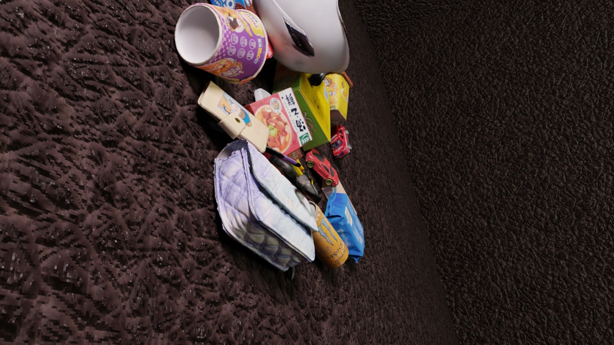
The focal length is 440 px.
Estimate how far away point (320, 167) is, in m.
0.987
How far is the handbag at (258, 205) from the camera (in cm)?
63.6
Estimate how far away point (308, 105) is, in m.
0.967
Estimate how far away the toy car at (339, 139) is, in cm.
122.5
